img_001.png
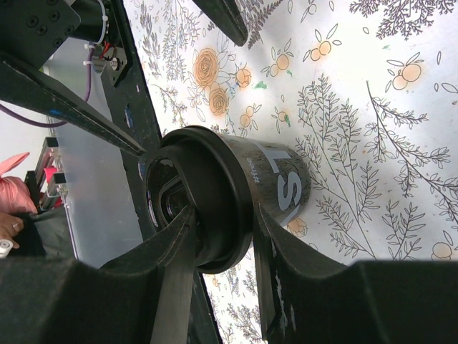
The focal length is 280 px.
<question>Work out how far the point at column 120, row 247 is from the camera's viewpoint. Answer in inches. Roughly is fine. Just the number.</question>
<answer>20</answer>
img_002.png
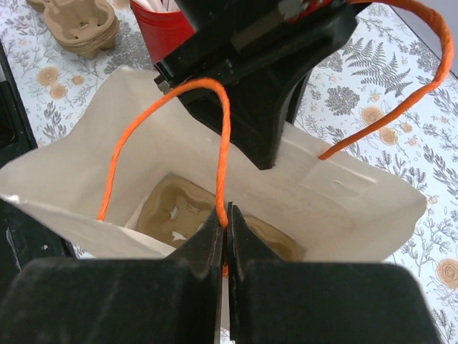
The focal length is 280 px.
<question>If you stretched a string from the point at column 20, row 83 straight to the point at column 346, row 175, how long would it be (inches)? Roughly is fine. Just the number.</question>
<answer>22</answer>
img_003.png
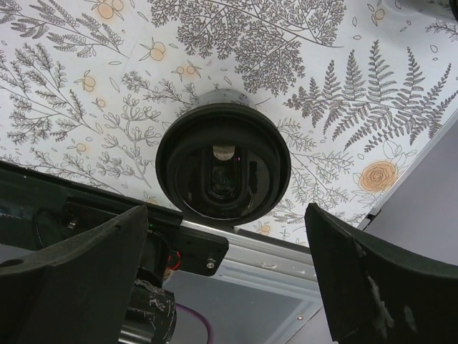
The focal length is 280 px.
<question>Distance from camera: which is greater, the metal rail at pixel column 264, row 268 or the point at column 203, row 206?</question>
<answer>metal rail at pixel column 264, row 268</answer>
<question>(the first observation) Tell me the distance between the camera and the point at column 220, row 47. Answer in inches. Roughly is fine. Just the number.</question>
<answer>11</answer>
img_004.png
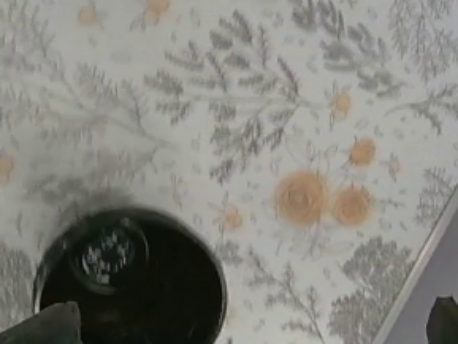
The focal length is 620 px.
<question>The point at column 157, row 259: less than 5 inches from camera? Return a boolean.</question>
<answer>false</answer>
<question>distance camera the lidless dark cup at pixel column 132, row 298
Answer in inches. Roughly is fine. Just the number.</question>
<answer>12</answer>
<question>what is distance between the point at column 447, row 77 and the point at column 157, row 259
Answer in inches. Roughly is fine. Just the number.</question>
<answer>10</answer>
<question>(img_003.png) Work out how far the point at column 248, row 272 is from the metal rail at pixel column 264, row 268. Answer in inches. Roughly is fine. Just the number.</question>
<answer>1</answer>
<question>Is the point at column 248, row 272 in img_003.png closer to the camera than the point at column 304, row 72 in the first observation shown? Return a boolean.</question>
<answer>false</answer>
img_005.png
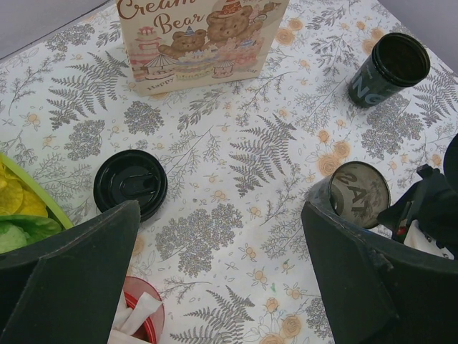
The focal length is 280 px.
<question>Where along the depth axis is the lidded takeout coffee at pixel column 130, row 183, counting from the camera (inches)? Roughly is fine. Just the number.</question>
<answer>15</answer>
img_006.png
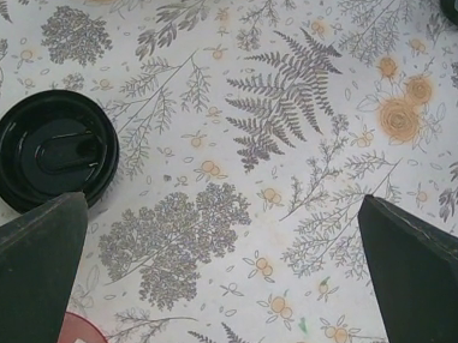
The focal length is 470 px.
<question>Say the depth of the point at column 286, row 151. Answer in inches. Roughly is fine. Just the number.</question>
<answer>17</answer>
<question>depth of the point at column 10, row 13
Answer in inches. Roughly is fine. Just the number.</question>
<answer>16</answer>
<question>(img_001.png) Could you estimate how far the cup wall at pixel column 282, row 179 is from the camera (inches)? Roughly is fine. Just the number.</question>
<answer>7</answer>
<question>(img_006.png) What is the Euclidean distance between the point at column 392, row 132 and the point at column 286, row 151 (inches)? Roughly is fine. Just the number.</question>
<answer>4</answer>
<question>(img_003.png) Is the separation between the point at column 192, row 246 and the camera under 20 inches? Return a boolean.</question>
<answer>true</answer>
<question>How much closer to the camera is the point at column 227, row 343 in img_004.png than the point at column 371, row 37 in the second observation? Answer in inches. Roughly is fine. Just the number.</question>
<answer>4</answer>
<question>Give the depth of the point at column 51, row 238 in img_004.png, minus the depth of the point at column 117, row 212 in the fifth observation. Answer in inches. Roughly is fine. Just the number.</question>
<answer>10</answer>
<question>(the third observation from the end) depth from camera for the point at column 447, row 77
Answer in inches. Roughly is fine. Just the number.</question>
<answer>18</answer>
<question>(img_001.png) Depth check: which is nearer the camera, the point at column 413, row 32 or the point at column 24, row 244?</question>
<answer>point at column 413, row 32</answer>
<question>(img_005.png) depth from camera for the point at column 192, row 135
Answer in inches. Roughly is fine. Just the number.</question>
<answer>18</answer>
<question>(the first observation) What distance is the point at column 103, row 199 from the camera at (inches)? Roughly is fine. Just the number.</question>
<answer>22</answer>
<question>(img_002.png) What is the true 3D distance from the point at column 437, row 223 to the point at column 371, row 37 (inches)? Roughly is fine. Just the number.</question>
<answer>14</answer>
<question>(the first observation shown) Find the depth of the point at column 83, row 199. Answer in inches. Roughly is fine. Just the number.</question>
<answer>26</answer>
